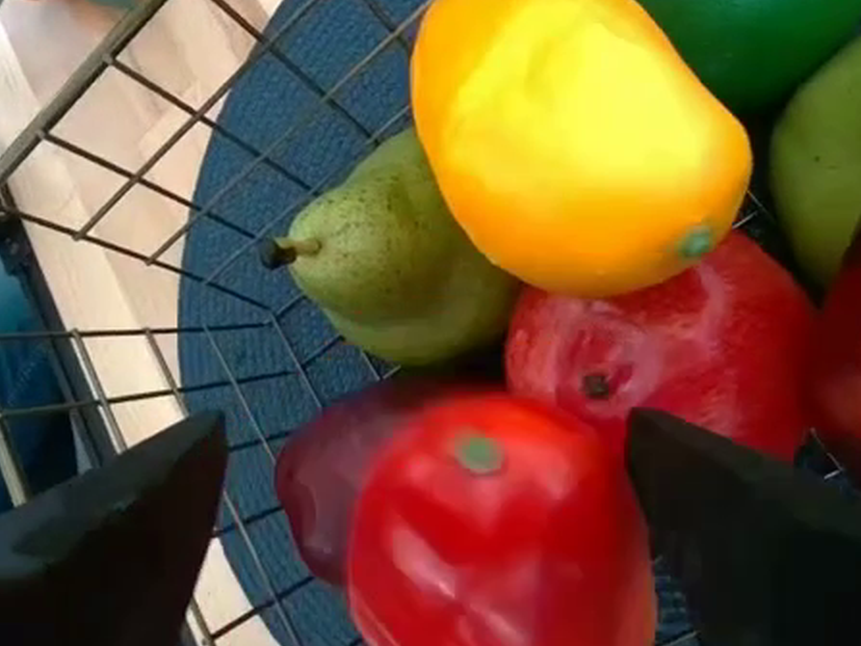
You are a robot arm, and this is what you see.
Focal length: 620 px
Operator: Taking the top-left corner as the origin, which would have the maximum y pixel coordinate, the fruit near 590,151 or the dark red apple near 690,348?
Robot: the dark red apple
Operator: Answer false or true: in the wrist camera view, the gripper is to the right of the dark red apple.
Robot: false
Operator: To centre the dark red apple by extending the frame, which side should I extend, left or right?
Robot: right
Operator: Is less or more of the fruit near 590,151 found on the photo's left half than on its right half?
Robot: less
